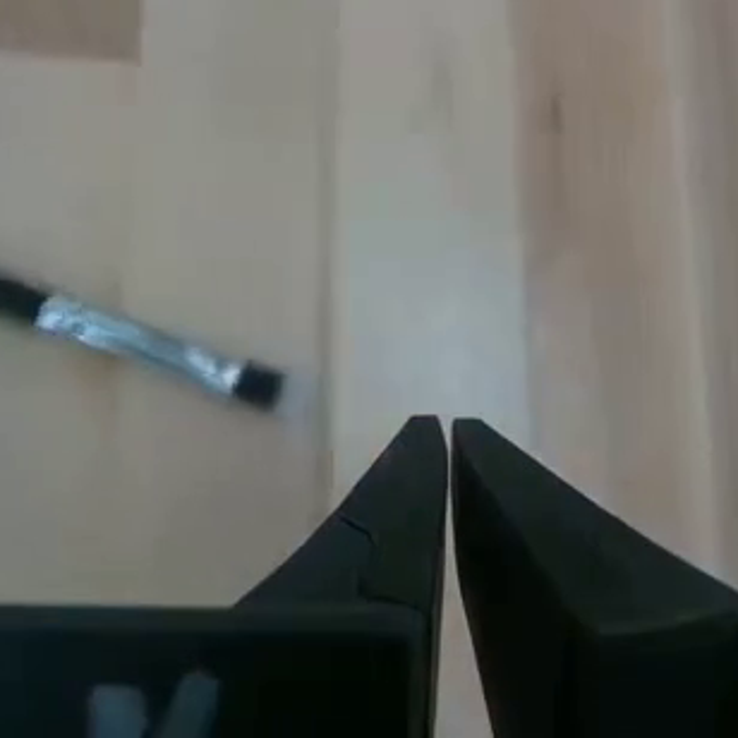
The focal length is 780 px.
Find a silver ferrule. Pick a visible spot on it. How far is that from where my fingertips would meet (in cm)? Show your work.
Where the fingertips would meet: at (444, 447), depth ≈ 10.9 cm
Silver ferrule: at (116, 334), depth ≈ 15.8 cm
Forward = object depth - fingertip depth = 15.8 - 10.9 = 4.9 cm
Right of the fingertips ≈ -6.2 cm
Down from the fingertips ≈ -1.5 cm
Straight-line distance = √(forward² + right² + down²) = √(4.9² + (-6.2)² + (-1.5)²) = 8.0 cm
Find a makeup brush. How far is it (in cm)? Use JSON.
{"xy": [243, 379], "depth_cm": 16.0}
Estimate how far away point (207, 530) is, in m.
0.15
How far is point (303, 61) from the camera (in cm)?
17.7
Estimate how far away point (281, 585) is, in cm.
6.1
